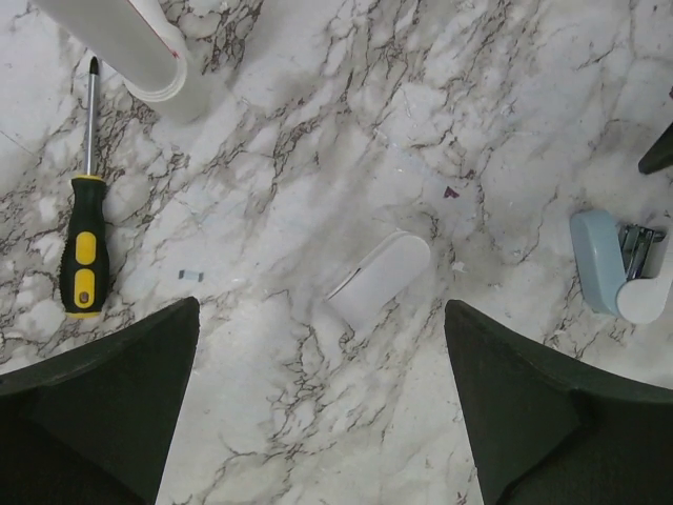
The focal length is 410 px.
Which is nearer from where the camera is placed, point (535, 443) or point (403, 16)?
point (535, 443)

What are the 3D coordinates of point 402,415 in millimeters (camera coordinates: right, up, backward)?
(40, -100, -262)

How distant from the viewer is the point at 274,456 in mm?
264

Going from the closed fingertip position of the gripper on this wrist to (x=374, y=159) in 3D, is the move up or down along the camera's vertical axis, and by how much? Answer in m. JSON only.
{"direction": "up", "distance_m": 0.080}

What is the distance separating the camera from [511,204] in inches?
10.10

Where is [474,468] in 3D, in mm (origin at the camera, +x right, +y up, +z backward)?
(87, -136, -264)

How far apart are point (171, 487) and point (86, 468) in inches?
8.59

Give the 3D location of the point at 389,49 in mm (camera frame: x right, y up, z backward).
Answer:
(31, 128, -253)

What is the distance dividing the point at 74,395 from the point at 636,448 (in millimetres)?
95

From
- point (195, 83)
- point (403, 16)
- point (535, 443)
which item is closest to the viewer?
point (535, 443)

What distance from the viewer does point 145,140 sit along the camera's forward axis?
10.06 inches

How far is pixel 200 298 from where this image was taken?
0.260m

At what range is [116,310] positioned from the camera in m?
0.260

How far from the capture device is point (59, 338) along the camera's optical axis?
26.1 centimetres

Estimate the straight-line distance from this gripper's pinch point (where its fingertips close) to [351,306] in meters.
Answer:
0.083

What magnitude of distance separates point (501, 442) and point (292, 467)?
200mm

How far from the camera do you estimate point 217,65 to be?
0.832 ft

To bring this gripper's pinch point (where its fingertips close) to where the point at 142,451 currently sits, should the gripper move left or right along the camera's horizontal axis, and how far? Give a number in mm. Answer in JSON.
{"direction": "left", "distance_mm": 45}

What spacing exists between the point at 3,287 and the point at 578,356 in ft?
1.211

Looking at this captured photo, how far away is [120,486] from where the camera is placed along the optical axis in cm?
9.6

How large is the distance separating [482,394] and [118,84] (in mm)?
269

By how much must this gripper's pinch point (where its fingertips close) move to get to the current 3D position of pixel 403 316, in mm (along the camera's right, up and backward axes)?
(47, -18, -111)

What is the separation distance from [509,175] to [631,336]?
12.9 cm

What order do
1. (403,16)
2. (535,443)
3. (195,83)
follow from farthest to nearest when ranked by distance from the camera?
1. (403,16)
2. (195,83)
3. (535,443)

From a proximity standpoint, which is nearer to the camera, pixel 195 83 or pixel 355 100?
pixel 195 83

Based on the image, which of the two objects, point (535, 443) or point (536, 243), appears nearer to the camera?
point (535, 443)

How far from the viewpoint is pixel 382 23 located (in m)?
0.252
